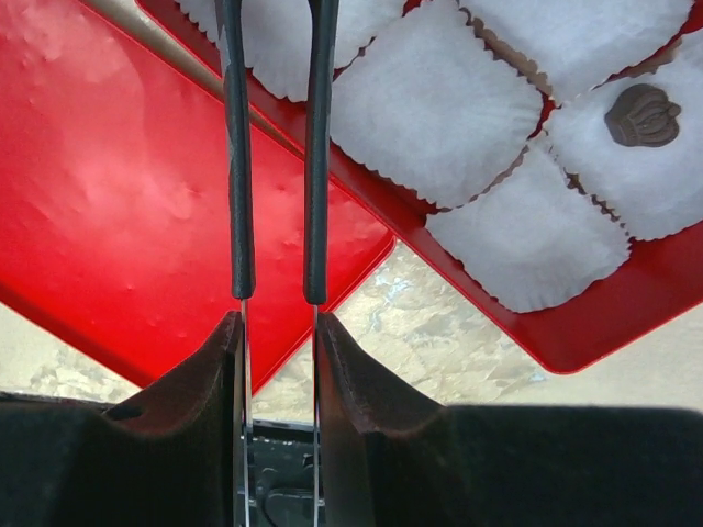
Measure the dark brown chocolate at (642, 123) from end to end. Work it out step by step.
Actual span ≈ 2.6 cm
Endpoints: (642, 83), (642, 145)
Span in pixels = 145 - 83 = 62 px
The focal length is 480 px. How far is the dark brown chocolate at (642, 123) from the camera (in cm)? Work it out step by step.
Depth = focal length * actual span / span in pixels = 480 * 2.6 / 62 = 20.1 cm
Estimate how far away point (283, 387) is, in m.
0.334
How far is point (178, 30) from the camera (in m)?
0.177
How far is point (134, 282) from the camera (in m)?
0.300
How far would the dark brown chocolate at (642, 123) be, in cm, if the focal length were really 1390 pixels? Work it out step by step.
Depth = focal length * actual span / span in pixels = 1390 * 2.6 / 62 = 58.3 cm
